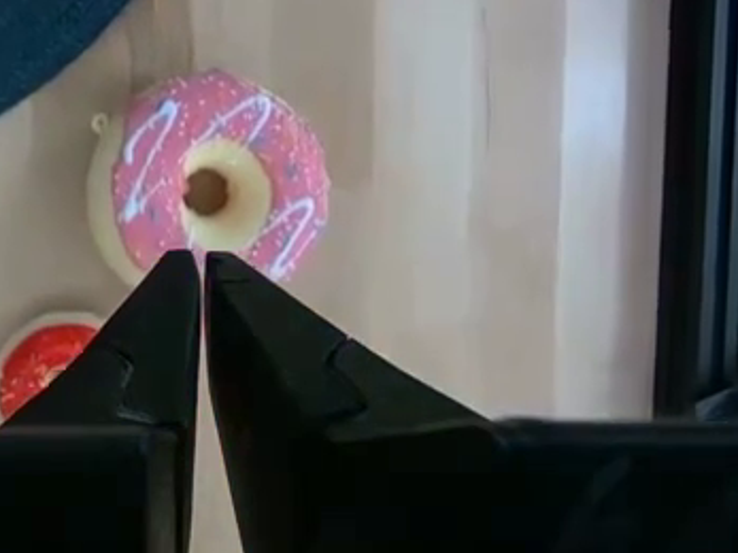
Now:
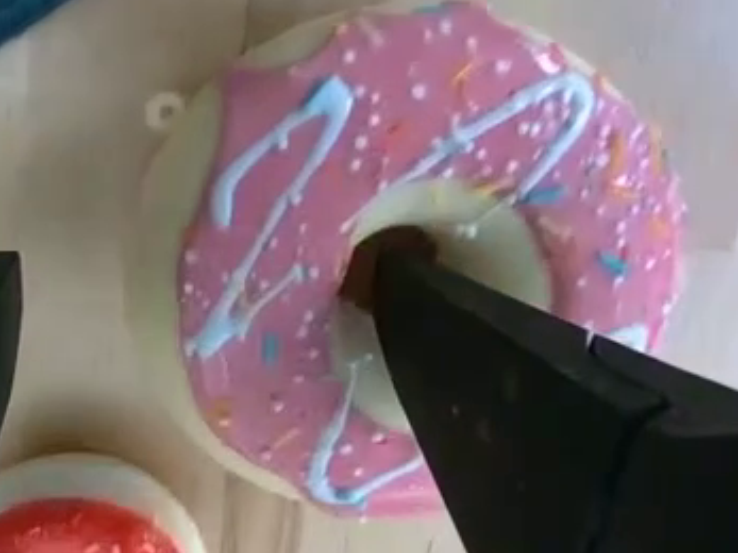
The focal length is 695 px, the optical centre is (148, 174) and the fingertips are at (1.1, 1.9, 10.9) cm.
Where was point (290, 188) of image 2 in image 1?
[155, 144]
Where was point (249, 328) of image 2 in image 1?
[144, 207]
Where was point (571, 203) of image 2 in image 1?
[269, 145]
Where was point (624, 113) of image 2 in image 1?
[285, 110]
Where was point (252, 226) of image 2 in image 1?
[141, 161]
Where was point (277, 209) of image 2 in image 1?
[151, 153]
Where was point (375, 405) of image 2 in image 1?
[204, 243]
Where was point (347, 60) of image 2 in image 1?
[173, 93]
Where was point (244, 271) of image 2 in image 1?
[139, 181]
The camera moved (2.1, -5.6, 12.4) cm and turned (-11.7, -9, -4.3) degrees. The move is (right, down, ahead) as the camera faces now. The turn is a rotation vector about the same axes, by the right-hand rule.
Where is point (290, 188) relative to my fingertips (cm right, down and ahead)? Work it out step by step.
In image 1: (155, 144)
Lens distortion: small
With the camera's turn undone = (155, 144) rotated by (11.7, 9, 4.3) degrees = (275, 2)
Parallax in y = 2 - 188 = -186 px
Pixels from centre = 2 - 174 = -172 px
Depth = (focal length * move down - pixels from centre * move ahead) / parallax = (695 * (-5.6) - (-172) * 12.4) / (-186) = (-3892 - (-2132.8)) / (-186) = -1759.2 / (-186) = 9.5 cm
Right of the camera = (x - centre x) * depth / focal length = (290 - 148) * 9.5 / 695 = 1.9 cm
Down from the camera = (y - centre y) * depth / focal length = (188 - 174) * 9.5 / 695 = 0.2 cm
Offset = (right, down, depth) - fingertips = (1.9, 0.2, 9.5) - (1.1, 1.9, 10.9) = (0.8, -1.7, -1.4) cm
Would closing now pinch that exact spot? no
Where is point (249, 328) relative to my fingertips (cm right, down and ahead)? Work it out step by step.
In image 1: (144, 207)
Lens distortion: small
With the camera's turn undone = (144, 207) rotated by (11.7, 9, 4.3) degrees = (258, 67)
Parallax in y = 67 - 328 = -261 px
Pixels from centre = 67 - 174 = -107 px
Depth = (focal length * move down - pixels from centre * move ahead) / parallax = (695 * (-5.6) - (-107) * 12.4) / (-261) = (-3892 - (-1326.8)) / (-261) = -2565.2 / (-261) = 9.8 cm
Right of the camera = (x - centre x) * depth / focal length = (249 - 148) * 9.8 / 695 = 1.4 cm
Down from the camera = (y - centre y) * depth / focal length = (328 - 174) * 9.8 / 695 = 2.2 cm
Offset = (right, down, depth) - fingertips = (1.4, 2.2, 9.8) - (1.1, 1.9, 10.9) = (0.3, 0.3, -1.1) cm
Would closing now pinch that exact spot? yes
